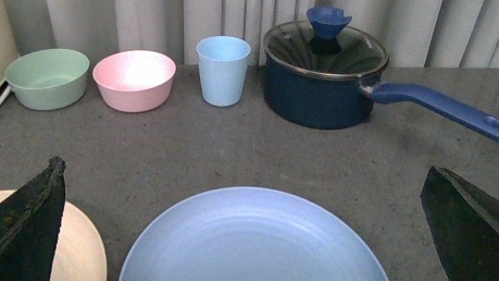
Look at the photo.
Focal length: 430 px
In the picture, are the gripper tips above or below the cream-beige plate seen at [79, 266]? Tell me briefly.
The gripper tips appear above the cream-beige plate seen at [79, 266] in the picture.

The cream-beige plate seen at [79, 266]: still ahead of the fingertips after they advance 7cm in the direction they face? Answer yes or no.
yes

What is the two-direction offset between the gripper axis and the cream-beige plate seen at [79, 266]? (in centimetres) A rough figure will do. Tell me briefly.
Go 12cm left and 26cm down.

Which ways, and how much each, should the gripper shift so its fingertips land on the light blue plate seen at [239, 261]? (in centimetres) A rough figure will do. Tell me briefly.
Estimate: 2cm right, 27cm down and 18cm forward.

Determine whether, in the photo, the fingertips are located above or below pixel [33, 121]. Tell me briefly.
In the photo, the fingertips are below pixel [33, 121].

